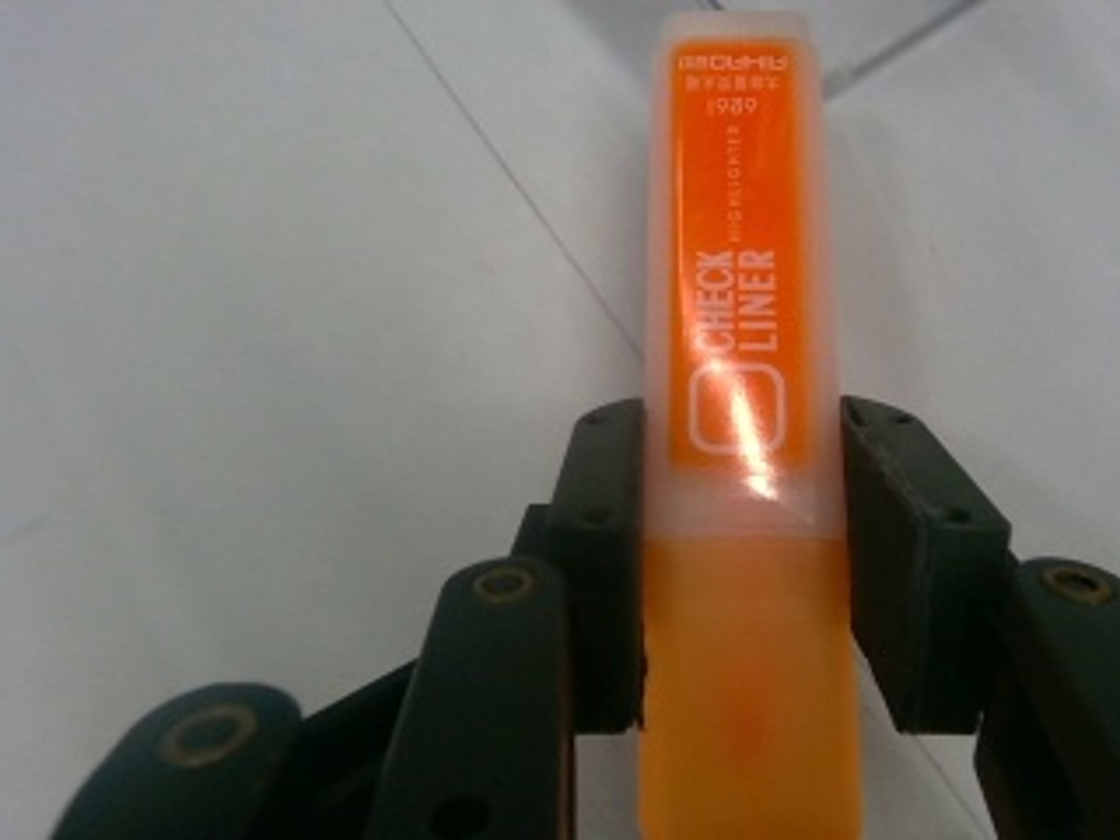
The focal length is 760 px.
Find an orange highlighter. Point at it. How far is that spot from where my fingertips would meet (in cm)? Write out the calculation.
Where the fingertips would meet: pixel (734, 463), depth ~ 11.2 cm
Orange highlighter: pixel (750, 743), depth ~ 7.3 cm
Ahead = object depth - fingertip depth = 7.3 - 11.2 = -3.9 cm
Right of the fingertips ~ -0.1 cm
Down from the fingertips ~ 2.5 cm
Straight-line distance = sqrt(ahead**2 + right**2 + down**2) = sqrt((-3.9)**2 + (-0.1)**2 + 2.5**2) = 4.6 cm
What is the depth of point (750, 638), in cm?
7.5
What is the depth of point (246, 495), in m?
0.13
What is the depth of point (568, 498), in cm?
7.3
